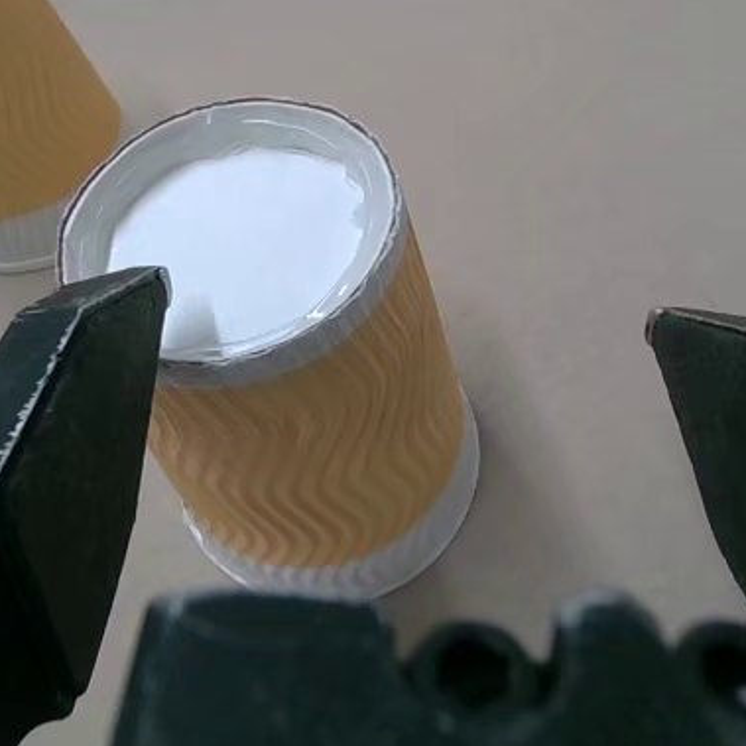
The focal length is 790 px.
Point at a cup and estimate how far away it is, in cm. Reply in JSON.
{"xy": [313, 439], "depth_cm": 12.5}
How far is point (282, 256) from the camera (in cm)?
12.0
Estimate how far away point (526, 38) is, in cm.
26.3
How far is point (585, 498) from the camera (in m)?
0.161
